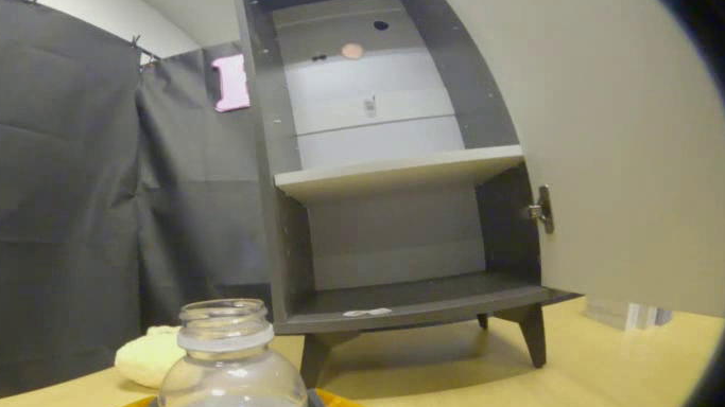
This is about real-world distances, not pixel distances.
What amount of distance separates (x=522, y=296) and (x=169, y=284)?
954mm

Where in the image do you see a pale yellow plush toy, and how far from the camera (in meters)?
(147,358), 0.343 meters

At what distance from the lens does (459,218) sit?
66.1cm

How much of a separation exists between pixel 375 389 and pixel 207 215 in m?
0.776

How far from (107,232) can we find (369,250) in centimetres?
76.9

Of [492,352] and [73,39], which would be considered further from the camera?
[73,39]

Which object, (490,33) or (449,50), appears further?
(449,50)

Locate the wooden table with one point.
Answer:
(580,387)

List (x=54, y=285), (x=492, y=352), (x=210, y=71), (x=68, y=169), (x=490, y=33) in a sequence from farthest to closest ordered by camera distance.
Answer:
(x=210, y=71) > (x=68, y=169) > (x=54, y=285) > (x=492, y=352) > (x=490, y=33)

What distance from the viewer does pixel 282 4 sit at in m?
0.720

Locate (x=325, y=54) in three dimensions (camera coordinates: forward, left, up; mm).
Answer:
(723, 59, 391)

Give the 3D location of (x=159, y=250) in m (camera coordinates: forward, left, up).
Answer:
(0.905, 0.621, -0.168)

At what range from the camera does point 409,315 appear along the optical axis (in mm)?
392

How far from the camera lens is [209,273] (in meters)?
0.908

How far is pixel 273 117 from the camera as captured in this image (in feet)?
1.579

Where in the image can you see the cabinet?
(387, 154)

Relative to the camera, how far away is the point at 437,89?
0.699 meters

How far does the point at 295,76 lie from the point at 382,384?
2.324 feet

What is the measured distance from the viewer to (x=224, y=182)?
99.2 cm

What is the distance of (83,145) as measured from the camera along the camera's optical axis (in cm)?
76.6
